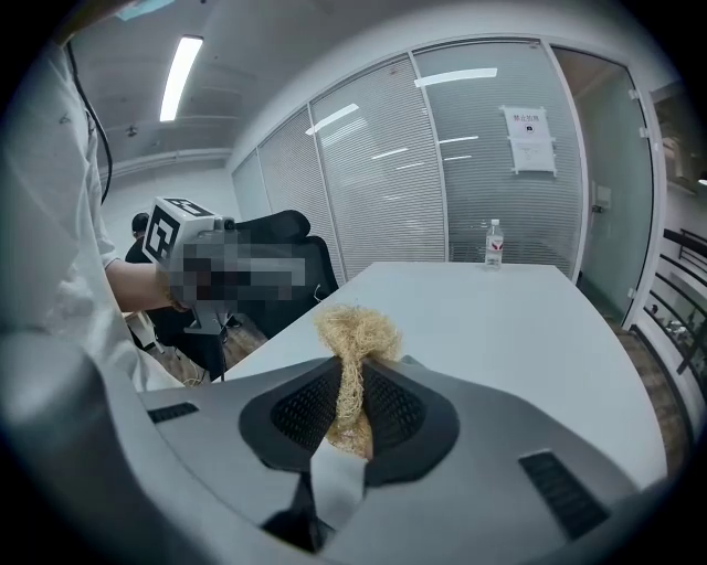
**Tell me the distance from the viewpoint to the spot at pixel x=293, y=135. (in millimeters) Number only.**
1404

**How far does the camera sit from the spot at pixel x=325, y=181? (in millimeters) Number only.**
1468

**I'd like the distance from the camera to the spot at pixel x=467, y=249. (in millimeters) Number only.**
1089

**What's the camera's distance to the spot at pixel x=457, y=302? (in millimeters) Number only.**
436

